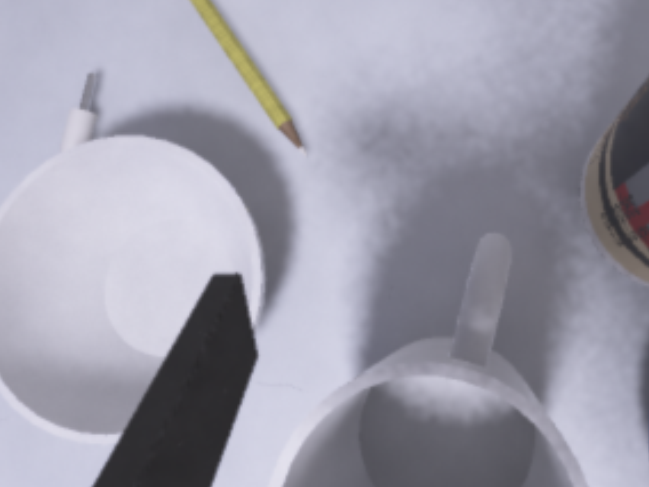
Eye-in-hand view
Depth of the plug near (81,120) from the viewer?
0.265 metres

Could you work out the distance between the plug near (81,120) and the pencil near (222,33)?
0.071 metres

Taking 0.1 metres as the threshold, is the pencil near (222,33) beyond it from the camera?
yep

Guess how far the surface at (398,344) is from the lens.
0.230 metres

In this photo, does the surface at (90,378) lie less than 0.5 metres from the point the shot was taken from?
yep

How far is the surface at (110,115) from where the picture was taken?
0.273 metres

